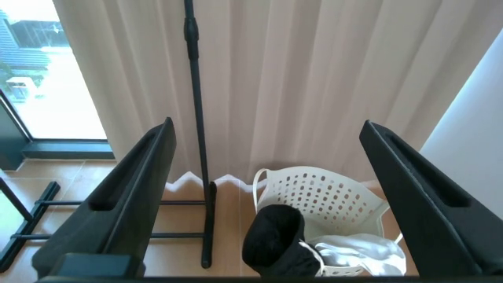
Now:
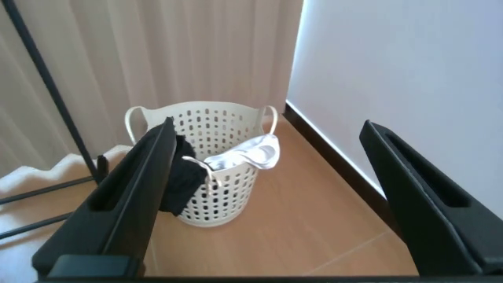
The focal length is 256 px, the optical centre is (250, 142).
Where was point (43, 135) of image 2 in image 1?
[177, 156]
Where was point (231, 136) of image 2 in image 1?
[340, 207]
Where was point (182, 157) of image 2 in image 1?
[299, 242]
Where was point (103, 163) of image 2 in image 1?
[213, 189]
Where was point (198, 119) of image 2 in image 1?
[311, 182]
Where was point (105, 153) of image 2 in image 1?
[216, 180]
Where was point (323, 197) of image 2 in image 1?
out of view
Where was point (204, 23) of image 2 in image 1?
[343, 94]
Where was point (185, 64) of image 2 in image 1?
[312, 125]
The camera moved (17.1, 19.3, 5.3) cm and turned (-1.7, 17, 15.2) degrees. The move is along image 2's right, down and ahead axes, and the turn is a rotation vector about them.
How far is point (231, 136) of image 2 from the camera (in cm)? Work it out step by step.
Match in image 1: (340, 207)
Lens distortion: small
With the camera's turn undone = (340, 207) rotated by (1.7, -17, -15.2) degrees = (273, 181)
Parallax in y = 181 - 136 = 45 px
Pixels from centre = 181 - 142 = 39 px
Depth = (focal length × move down - pixels from centre × move ahead) / parallax = (256 × 19.3 - 39 × 5.3) / 45 = (4940.8 - 206.7) / 45 = 4734.1 / 45 = 105.2 cm
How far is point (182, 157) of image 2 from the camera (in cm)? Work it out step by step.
Match in image 1: (299, 242)
Lens distortion: small
With the camera's turn undone = (299, 242) rotated by (1.7, -17, -15.2) degrees = (246, 225)
Parallax in y = 225 - 157 = 68 px
Pixels from centre = 225 - 142 = 83 px
Depth = (focal length × move down - pixels from centre × move ahead) / parallax = (256 × 19.3 - 83 × 5.3) / 68 = (4940.8 - 439.9) / 68 = 4500.9 / 68 = 66.2 cm
